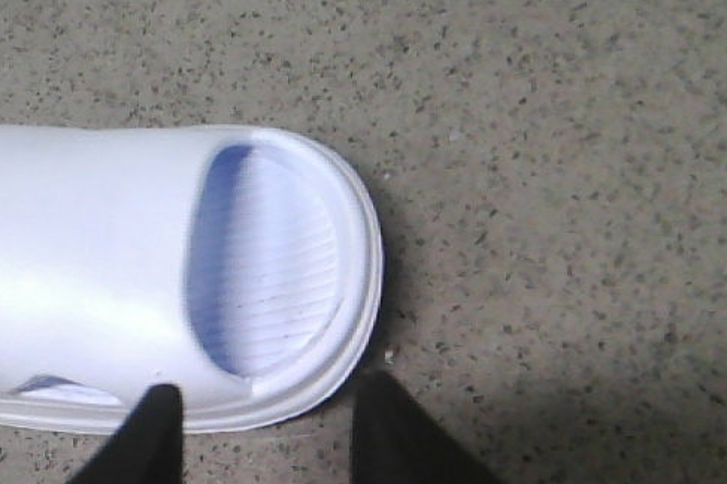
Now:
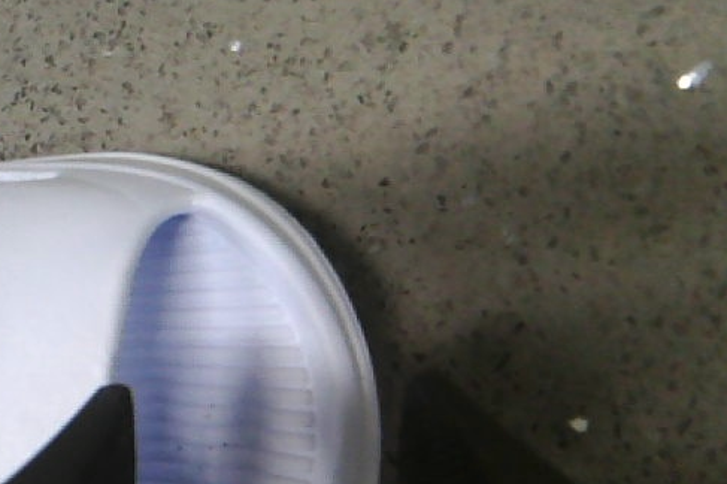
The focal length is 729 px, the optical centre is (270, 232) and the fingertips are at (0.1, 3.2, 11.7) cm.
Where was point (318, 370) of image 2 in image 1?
[340, 233]
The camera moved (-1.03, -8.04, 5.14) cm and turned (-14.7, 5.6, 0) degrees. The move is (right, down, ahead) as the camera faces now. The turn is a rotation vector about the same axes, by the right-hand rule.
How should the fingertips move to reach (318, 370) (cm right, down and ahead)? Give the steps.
Match in image 1: (340, 233)
Lens distortion: small
Without the rotation = (340, 233) rotated by (14.7, -5.6, 0) degrees = (269, 42)
Parallax in y = 42 - 370 = -328 px
Pixels from centre = 42 - 232 = -190 px
Depth = (focal length * move down - pixels from centre * move ahead) / parallax = (729 * (-8.04) - (-190) * 5.14) / (-328) = (-5861.16 - (-976.6)) / (-328) = -4884.56 / (-328) = 14.9 cm
Right of the camera = (x - centre x) * depth / focal length = (318 - 270) * 14.9 / 729 = 1.0 cm
Down from the camera = (y - centre y) * depth / focal length = (370 - 232) * 14.9 / 729 = 2.8 cm
Offset = (right, down, depth) - fingertips = (1.0, 2.8, 14.9) - (0.1, 3.2, 11.7) = (0.9, -0.4, 3.2) cm
Between the fingers? no
